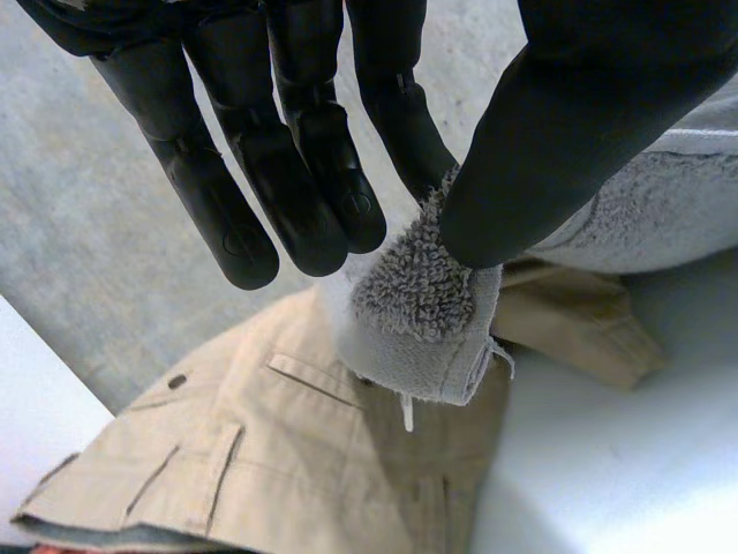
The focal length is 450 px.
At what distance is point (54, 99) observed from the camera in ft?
1.914

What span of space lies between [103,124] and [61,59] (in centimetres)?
8.8

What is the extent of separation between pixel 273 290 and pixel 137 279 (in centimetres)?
19.3

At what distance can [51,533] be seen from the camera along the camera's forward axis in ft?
1.017

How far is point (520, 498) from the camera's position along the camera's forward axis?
23.8cm

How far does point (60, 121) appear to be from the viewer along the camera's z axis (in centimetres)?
58.9

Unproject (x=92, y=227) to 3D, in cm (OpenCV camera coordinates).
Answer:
(-38.3, -7.3, 62.1)

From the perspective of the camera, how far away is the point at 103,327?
2.128ft

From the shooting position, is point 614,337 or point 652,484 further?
point 614,337

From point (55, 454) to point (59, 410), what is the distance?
0.190 ft

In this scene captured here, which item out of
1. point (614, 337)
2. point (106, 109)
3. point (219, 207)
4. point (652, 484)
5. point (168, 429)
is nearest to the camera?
point (219, 207)

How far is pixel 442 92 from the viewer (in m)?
0.714

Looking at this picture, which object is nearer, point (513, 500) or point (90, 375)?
point (513, 500)

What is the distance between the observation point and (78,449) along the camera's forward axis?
0.595m

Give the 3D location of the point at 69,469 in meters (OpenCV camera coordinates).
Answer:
(-0.236, 0.148, 0.352)

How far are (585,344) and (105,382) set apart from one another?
662mm

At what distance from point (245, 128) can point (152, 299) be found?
0.615m

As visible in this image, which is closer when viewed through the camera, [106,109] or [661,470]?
[661,470]

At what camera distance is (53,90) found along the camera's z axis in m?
0.581

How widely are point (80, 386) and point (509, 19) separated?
858 millimetres

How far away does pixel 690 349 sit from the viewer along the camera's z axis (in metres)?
0.242

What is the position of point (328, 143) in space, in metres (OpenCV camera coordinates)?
(-0.012, -0.039, 0.130)

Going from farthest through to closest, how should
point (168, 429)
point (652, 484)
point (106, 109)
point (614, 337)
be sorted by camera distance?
point (106, 109) → point (168, 429) → point (614, 337) → point (652, 484)
